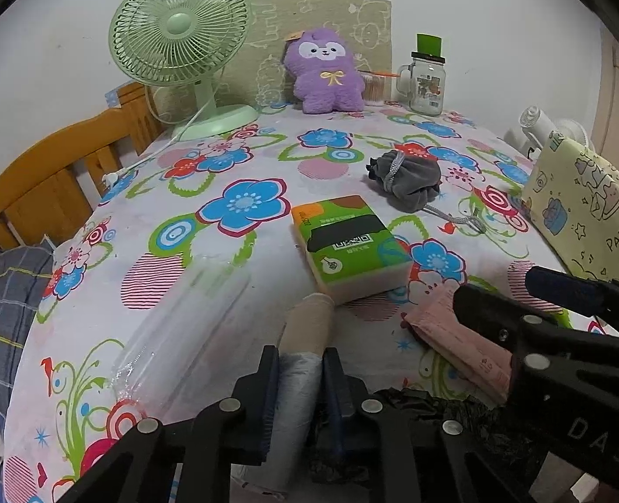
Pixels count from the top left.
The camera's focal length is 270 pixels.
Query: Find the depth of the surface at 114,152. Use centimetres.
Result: 51.0
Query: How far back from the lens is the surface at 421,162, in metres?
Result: 0.214
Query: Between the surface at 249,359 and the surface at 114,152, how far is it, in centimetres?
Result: 66.9
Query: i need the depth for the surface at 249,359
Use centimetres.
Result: 12.8
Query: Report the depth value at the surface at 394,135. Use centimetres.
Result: 36.4
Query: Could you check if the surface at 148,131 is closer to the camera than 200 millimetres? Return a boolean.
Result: False
